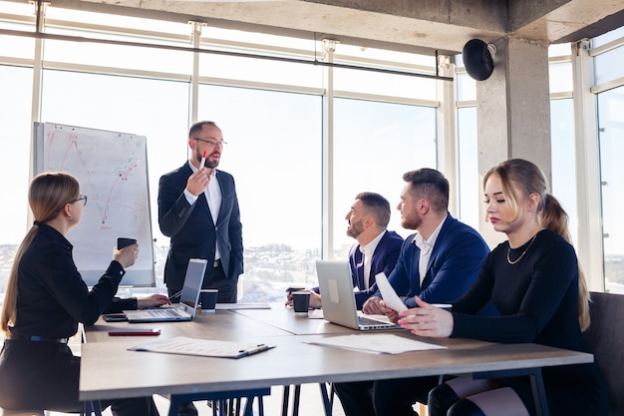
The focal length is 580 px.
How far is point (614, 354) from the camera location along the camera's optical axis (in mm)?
1913

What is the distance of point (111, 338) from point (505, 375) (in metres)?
1.16

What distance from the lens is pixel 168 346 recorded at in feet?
5.10

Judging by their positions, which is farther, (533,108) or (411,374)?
(533,108)

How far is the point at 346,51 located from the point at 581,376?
5191mm

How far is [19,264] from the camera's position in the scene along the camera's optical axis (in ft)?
7.13

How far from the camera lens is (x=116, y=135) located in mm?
4148

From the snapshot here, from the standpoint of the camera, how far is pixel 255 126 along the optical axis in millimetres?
6043

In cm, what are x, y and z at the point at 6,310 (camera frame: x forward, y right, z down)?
(216, -114, 38)

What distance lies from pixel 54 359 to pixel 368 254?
1734 mm

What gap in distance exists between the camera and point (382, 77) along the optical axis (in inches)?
258

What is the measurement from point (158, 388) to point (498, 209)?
4.46 feet

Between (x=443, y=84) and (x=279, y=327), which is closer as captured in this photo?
(x=279, y=327)

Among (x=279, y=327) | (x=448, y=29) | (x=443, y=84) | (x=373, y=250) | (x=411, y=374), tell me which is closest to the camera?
(x=411, y=374)

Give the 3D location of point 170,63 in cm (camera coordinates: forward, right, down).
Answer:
(571, -139, -142)

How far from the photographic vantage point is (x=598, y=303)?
202cm

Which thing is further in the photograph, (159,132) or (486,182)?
(159,132)

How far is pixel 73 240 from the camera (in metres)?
3.75

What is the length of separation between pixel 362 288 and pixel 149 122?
329 cm

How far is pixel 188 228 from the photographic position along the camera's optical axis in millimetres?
3389

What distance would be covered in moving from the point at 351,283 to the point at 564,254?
699 millimetres

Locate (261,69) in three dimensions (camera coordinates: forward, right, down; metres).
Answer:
(6.06, -0.53, -1.45)

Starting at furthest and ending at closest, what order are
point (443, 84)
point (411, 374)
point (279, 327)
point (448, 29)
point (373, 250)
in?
point (443, 84) > point (448, 29) > point (373, 250) > point (279, 327) > point (411, 374)
